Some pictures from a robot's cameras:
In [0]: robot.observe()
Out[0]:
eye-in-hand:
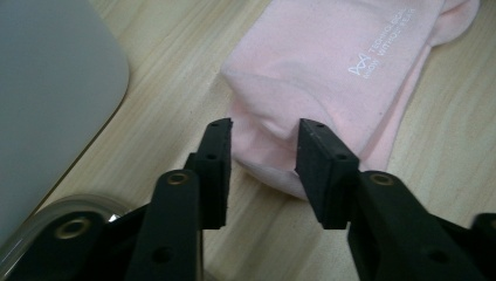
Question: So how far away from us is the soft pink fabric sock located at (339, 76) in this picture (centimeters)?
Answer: Approx. 12.1cm

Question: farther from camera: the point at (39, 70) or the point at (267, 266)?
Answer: The point at (267, 266)

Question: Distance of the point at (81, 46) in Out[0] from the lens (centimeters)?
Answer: Approx. 9.7cm

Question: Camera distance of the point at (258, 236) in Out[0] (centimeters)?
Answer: Approx. 11.6cm

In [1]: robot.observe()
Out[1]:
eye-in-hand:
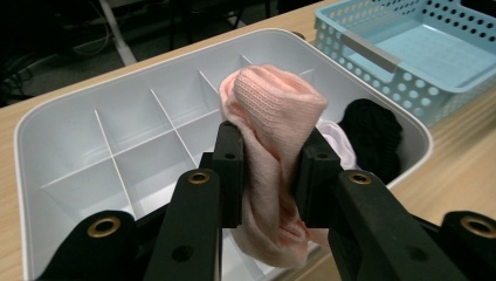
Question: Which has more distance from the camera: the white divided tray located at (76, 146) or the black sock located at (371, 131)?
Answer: The white divided tray

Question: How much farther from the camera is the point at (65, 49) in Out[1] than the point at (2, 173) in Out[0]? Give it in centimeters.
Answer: 134.3cm

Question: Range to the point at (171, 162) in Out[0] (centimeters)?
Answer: Approx. 12.7cm

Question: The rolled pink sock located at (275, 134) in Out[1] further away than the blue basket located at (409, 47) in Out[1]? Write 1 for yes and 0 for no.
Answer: 0

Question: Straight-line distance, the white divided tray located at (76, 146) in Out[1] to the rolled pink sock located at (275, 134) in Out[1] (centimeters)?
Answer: Approx. 28.1cm

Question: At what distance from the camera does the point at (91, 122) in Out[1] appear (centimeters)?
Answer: Approx. 27.8cm

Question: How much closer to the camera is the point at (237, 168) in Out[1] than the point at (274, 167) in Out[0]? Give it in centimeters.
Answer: 3.3cm

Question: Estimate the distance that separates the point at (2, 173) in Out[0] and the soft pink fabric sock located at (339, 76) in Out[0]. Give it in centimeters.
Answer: Approx. 14.5cm

